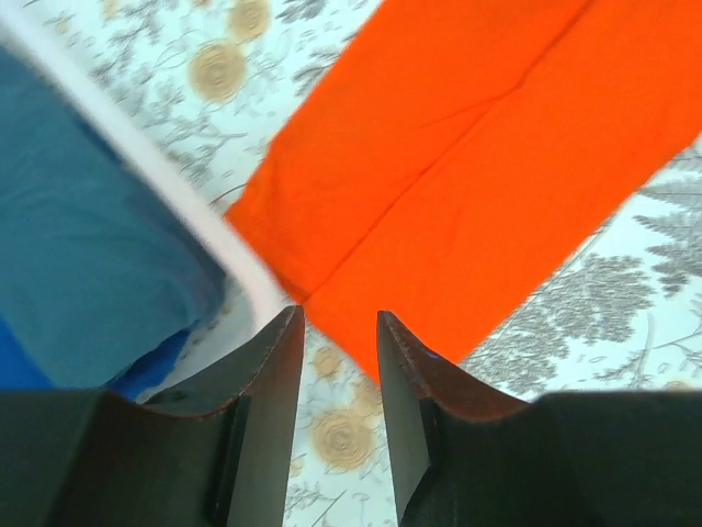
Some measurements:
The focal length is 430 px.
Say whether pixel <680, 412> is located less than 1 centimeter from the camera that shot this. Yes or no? No
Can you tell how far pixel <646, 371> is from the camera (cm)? 26.5 centimeters
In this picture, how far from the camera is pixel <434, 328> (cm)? 27.8 centimeters
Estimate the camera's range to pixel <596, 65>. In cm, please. 25.1 centimeters
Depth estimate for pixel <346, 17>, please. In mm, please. 273 millimeters
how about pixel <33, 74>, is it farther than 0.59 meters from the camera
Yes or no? No
